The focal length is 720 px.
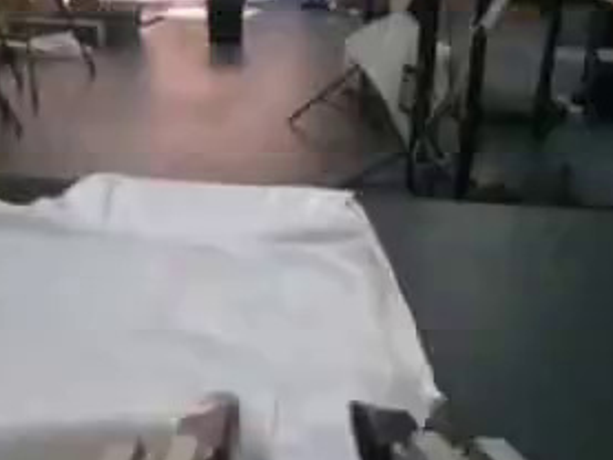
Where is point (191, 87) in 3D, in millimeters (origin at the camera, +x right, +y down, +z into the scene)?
(-663, -814, 4116)

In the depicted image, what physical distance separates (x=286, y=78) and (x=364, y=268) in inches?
157.81

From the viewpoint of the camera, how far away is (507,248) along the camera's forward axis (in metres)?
0.44

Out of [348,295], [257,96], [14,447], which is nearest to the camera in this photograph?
[14,447]

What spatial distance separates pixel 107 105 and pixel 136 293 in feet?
11.81

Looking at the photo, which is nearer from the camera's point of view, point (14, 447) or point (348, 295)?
point (14, 447)

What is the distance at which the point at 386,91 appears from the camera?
10.460 feet

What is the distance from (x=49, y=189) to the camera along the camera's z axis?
1.662ft

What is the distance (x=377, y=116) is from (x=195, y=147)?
960mm

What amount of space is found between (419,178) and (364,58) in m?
0.80

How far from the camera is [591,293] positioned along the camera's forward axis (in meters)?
0.39

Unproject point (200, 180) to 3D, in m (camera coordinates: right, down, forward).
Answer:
(-0.424, -0.196, 2.843)

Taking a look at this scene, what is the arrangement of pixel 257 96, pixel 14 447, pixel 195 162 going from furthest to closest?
pixel 257 96 → pixel 195 162 → pixel 14 447

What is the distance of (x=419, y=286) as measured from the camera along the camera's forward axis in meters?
0.39

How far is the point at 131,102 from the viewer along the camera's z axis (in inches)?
150.34

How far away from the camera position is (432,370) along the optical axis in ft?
1.06

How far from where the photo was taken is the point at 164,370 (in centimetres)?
31.3

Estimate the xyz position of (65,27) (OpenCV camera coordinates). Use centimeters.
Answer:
(-166.0, -138.8, 488.1)

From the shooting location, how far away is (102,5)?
208.57 inches

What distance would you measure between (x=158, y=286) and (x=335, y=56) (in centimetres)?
466.9

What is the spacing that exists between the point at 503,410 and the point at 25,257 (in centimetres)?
27.0

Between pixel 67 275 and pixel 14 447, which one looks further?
pixel 67 275

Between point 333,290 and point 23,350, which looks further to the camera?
point 333,290
